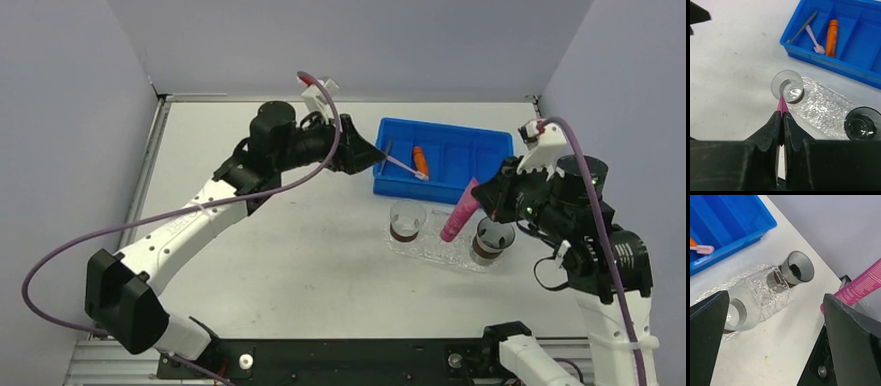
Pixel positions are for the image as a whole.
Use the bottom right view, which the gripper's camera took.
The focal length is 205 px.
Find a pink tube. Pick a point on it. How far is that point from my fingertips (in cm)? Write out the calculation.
Where the fingertips would meet: at (775, 297), depth ≈ 14.9 cm
Pink tube: at (871, 279), depth ≈ 27.8 cm
Forward = object depth - fingertip depth = 27.8 - 14.9 = 12.9 cm
Right of the fingertips ≈ 12.8 cm
Down from the fingertips ≈ -0.9 cm
Total distance = √(forward² + right² + down²) = √(12.9² + 12.8² + (-0.9)²) = 18.2 cm
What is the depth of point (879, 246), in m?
0.677
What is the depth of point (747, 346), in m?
0.456
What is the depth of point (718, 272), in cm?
48.6
